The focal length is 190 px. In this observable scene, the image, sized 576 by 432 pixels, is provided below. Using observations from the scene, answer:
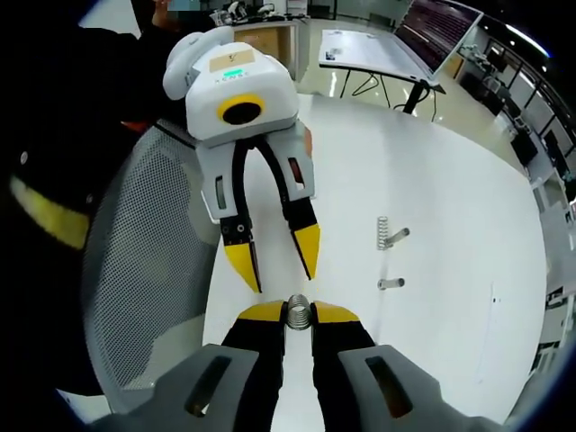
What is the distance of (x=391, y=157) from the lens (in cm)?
34.5

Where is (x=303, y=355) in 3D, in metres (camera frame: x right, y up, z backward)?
(0.011, -0.193, -0.222)

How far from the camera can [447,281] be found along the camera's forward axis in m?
0.250

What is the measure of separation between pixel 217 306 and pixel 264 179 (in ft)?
0.738

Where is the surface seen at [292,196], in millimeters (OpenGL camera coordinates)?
(-3, 18, -146)

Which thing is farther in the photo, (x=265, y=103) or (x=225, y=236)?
(x=225, y=236)

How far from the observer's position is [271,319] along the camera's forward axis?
0.087 m

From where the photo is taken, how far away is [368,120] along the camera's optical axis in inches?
15.24

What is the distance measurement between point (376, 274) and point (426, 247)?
0.112m

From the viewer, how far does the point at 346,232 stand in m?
0.289

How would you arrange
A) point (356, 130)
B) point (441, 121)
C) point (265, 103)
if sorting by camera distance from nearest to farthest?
point (265, 103), point (356, 130), point (441, 121)

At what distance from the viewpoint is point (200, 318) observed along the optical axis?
283mm

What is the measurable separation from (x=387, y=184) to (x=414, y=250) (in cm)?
13.0

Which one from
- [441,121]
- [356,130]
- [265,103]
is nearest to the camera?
[265,103]

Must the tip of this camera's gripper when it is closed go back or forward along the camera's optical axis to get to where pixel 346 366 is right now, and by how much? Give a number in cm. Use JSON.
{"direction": "back", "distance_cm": 7.7}

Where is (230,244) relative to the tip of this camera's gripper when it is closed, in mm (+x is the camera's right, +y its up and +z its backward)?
(-55, 43, -17)

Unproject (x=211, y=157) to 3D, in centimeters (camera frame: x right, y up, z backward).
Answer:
(-6.6, 4.9, -13.4)

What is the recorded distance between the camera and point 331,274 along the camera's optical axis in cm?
26.7

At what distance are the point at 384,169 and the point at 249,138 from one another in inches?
11.31

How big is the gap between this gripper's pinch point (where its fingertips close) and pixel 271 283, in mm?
146

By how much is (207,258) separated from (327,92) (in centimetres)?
195.9

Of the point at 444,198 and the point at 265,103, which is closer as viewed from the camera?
the point at 265,103

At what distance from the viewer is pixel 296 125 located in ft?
0.457

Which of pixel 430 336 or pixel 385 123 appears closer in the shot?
pixel 430 336

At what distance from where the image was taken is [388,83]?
1763 millimetres

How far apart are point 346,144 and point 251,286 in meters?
0.325

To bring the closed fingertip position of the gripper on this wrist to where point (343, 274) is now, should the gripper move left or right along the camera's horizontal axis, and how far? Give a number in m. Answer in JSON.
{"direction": "right", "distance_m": 0.066}
